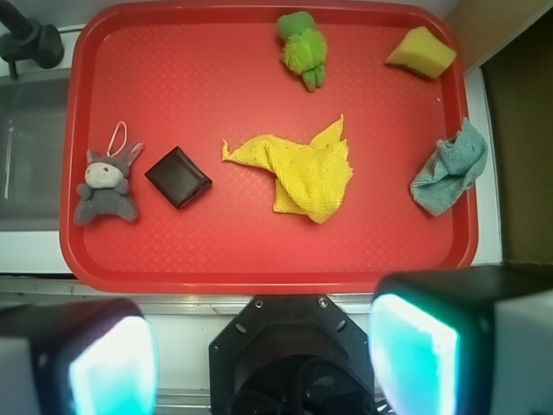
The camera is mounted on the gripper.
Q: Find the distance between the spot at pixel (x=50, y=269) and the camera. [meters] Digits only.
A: 0.317
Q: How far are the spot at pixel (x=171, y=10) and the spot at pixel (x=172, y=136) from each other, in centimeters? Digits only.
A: 15.0
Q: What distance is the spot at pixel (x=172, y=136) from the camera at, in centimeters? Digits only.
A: 32.9
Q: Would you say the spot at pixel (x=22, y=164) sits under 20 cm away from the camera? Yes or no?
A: No
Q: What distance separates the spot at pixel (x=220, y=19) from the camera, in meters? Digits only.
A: 0.343
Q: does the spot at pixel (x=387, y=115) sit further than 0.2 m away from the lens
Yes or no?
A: Yes
